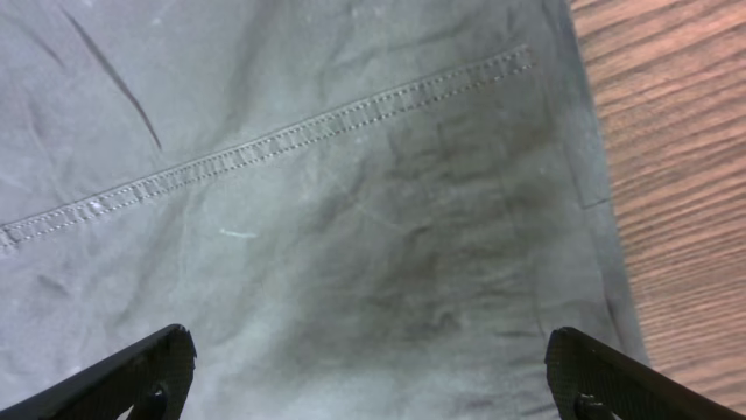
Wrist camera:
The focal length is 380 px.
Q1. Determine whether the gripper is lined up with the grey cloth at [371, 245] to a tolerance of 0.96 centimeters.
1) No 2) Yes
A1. 1)

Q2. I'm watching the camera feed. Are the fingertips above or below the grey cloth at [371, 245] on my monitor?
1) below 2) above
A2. 1)

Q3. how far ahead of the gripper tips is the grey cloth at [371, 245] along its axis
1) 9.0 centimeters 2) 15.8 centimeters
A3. 1)

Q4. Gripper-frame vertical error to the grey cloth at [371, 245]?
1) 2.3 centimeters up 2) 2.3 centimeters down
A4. 2)

